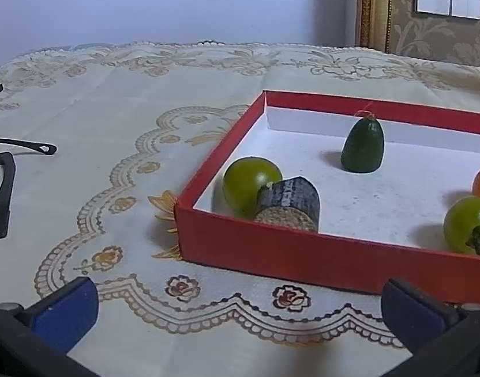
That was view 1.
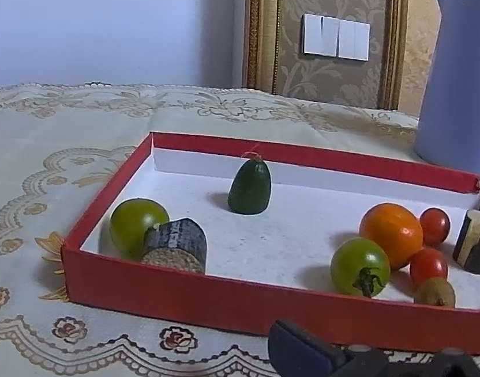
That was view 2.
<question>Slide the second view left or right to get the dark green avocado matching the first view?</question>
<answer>Right</answer>
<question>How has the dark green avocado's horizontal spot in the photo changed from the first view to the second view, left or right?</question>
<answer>Left</answer>
